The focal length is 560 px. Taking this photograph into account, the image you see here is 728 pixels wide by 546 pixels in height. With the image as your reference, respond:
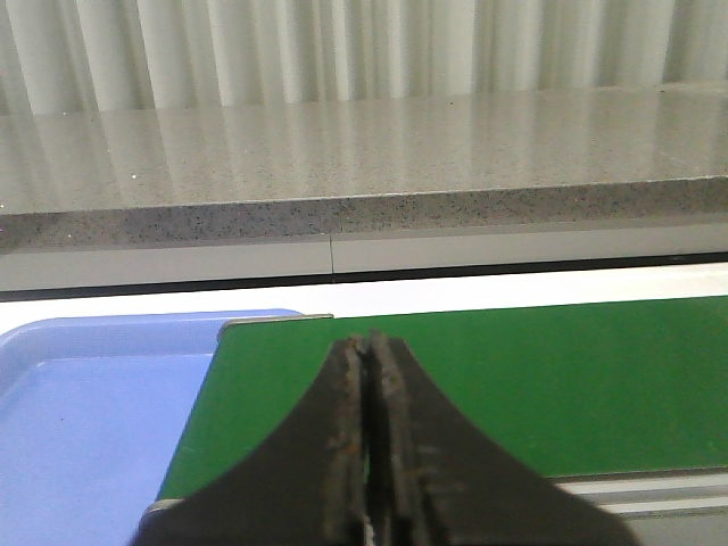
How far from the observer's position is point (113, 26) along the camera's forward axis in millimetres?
1031

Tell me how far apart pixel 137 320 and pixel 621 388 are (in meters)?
0.371

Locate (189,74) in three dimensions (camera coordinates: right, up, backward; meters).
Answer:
(-0.332, 0.328, -1.061)

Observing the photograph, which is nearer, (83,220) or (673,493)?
(673,493)

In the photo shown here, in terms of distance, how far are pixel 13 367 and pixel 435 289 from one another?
0.373 meters

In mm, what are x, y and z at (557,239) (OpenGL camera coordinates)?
(201, 9, -584)

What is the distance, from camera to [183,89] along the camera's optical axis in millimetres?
1073

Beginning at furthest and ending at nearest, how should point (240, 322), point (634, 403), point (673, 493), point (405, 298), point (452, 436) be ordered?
point (405, 298) > point (240, 322) > point (634, 403) > point (673, 493) > point (452, 436)

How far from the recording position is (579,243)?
587mm

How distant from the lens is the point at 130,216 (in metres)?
0.553

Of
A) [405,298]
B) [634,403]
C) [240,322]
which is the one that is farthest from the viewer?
[405,298]

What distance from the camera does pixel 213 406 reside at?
1.017 ft

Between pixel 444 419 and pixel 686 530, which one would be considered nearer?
pixel 444 419

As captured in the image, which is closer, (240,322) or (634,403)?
(634,403)

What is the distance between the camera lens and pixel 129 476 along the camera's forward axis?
1.160ft

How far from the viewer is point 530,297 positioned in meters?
0.539

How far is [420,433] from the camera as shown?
0.249 ft

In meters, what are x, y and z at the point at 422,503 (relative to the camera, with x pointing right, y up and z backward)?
(0.006, -0.029, -0.063)

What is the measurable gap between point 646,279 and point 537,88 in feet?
2.143

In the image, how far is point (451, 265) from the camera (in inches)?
23.48

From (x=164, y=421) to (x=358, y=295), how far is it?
8.91 inches

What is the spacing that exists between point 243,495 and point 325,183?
1.770 ft

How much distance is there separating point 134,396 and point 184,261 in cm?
18.7
